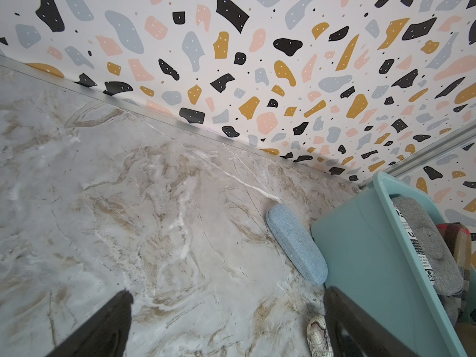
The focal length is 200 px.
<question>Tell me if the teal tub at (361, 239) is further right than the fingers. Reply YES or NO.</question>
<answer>YES</answer>
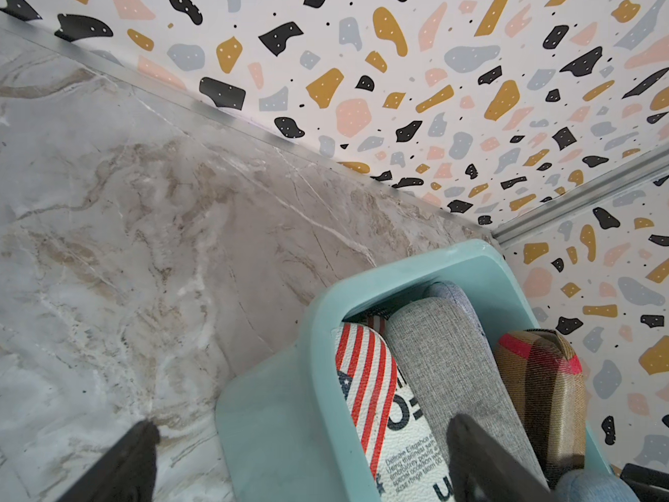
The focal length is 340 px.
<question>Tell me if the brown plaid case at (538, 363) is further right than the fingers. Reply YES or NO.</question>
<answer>YES</answer>
